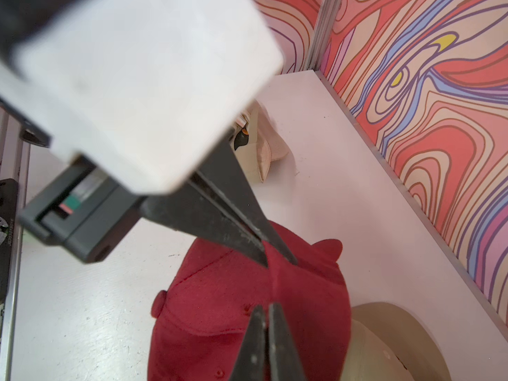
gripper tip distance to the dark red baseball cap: 6.0 cm
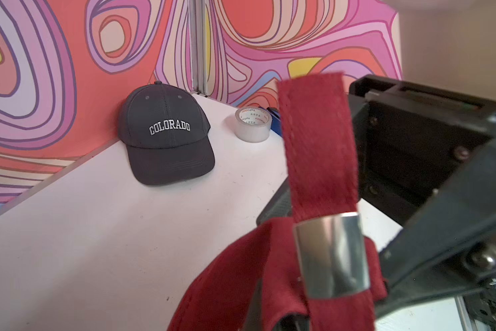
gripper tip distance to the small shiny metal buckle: 4.7 cm
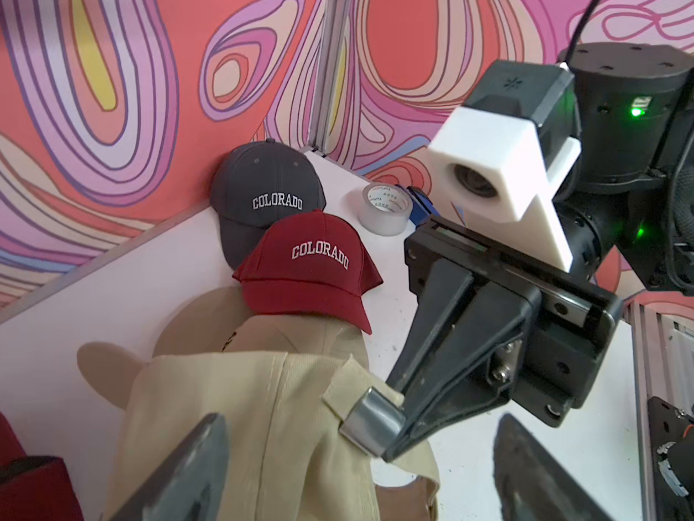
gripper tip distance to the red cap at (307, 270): 38.0 cm
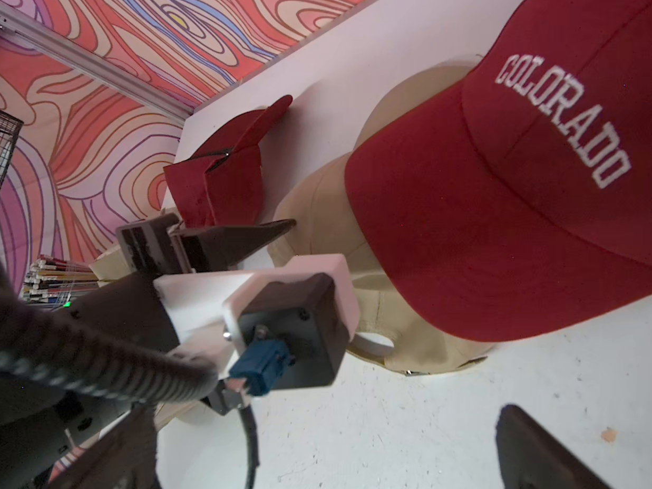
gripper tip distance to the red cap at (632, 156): 16.0 cm
